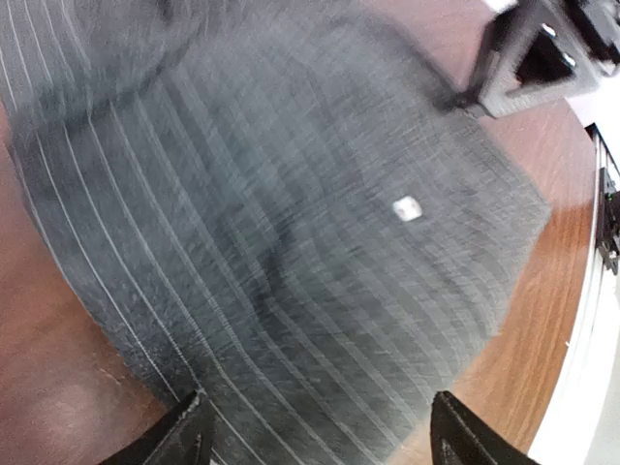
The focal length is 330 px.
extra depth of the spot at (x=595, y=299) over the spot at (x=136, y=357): 157 mm
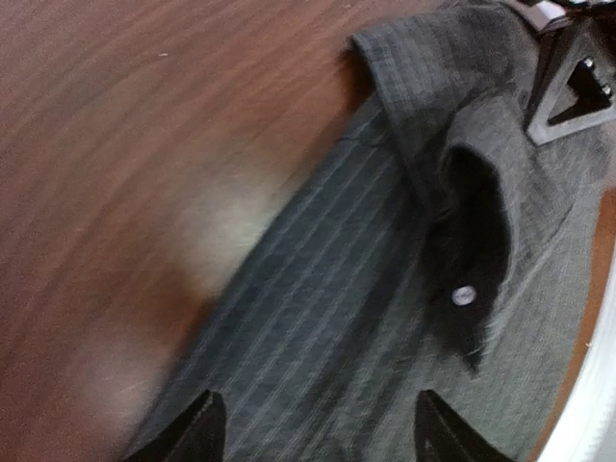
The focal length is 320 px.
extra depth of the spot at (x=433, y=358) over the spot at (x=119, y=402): 36 mm
